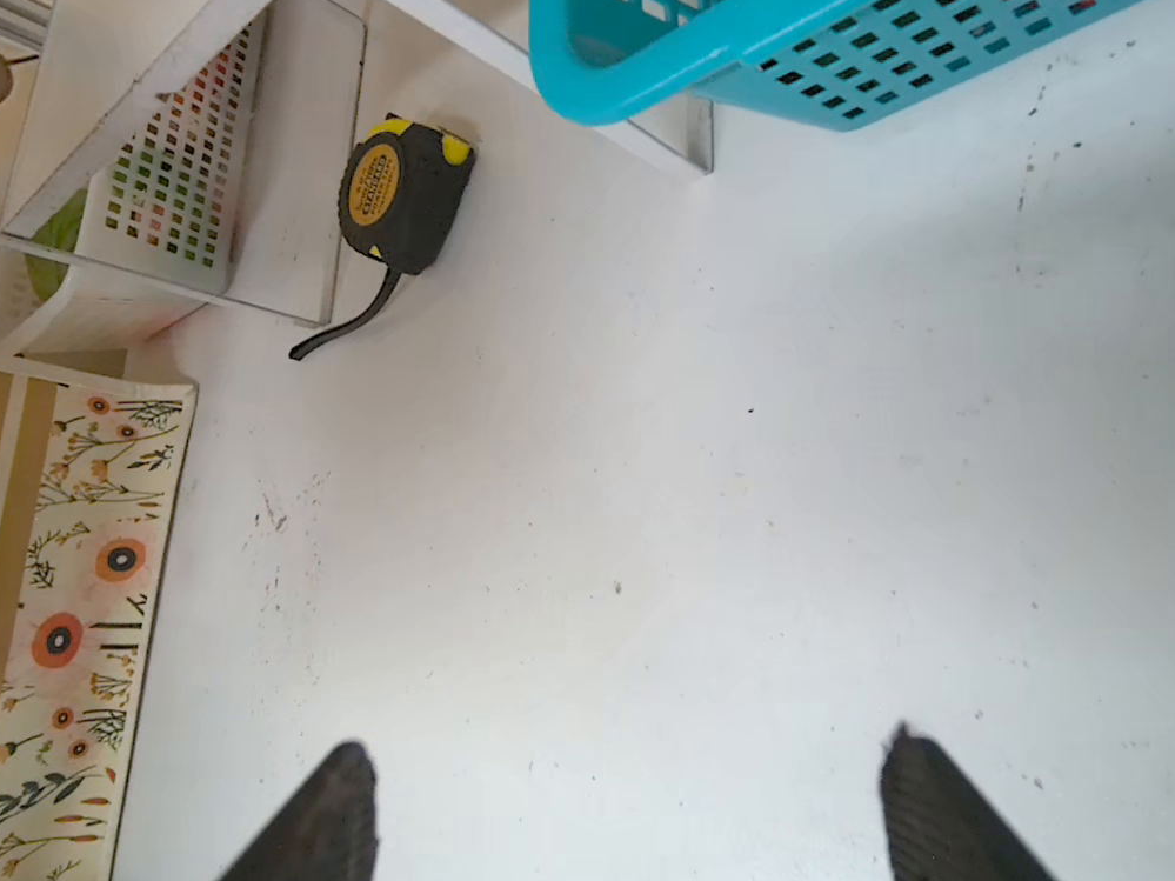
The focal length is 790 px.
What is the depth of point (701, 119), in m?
0.308
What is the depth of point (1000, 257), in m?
0.221
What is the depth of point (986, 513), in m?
0.209
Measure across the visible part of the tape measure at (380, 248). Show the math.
True size ≈ 5.3 cm
Endpoints: (340, 235), (432, 265)
Size in pixels = √((432 − 340)² + (265 − 235)²) = 97 px
